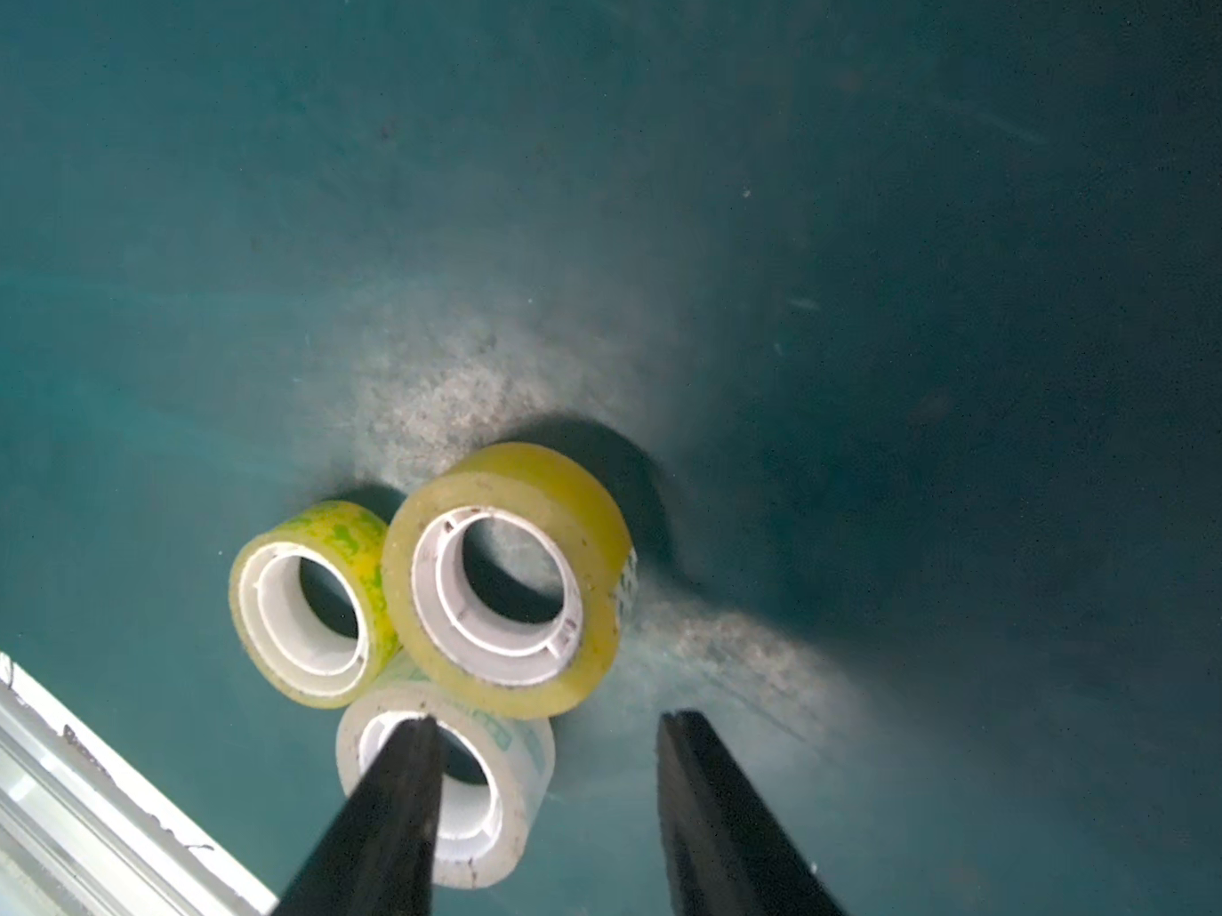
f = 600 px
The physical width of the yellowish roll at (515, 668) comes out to 0.049 m.
